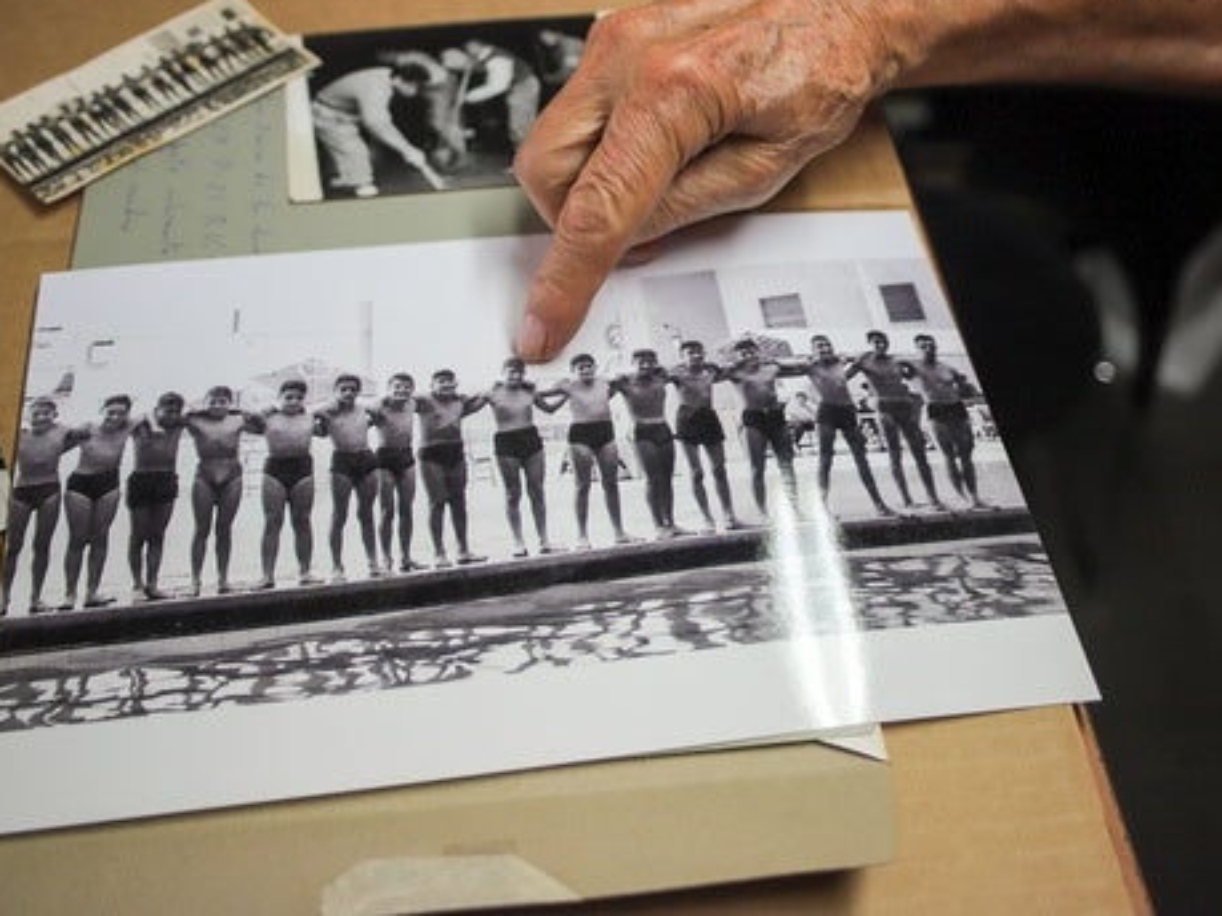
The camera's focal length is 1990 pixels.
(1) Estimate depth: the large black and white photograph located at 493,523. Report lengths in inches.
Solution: Around 21.6 in
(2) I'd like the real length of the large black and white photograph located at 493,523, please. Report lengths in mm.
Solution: Around 280 mm
